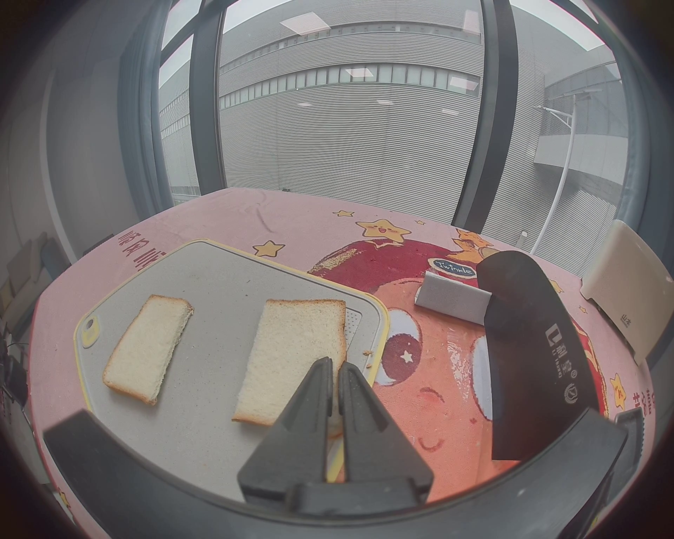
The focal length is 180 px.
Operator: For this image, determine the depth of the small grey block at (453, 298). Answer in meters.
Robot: approximately 0.131 meters
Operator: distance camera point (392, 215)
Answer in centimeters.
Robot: approximately 32.4 centimeters
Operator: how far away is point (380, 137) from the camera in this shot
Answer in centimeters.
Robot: approximately 60.6 centimeters
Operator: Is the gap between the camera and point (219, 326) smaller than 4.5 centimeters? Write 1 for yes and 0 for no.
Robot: 0
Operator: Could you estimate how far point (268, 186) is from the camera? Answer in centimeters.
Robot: approximately 95.5 centimeters
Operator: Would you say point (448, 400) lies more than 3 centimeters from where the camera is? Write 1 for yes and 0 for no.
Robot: 1
